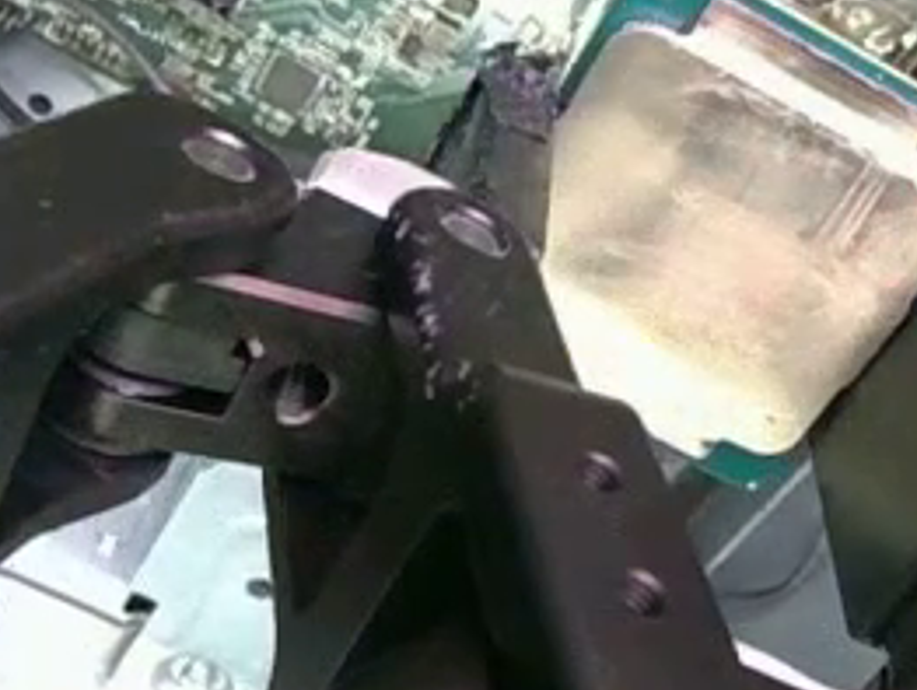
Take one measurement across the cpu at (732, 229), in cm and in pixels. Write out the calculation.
Physical size: about 4.2 cm
Opposite edges: (555, 127), (897, 325)
Size in the image = sqrt((897 - 555)^2 + (325 - 127)^2) = 395 px
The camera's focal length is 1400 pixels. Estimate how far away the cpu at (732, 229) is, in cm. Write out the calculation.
Depth = focal length * physical size / size in the image = 1400 * 4.2 / 395 = 14.9 cm
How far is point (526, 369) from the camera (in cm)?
9.8
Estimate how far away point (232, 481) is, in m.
0.281
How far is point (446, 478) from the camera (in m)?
0.090
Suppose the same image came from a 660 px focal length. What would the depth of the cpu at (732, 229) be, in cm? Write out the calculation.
Depth = focal length * physical size / size in the image = 660 * 4.2 / 395 = 7.0 cm
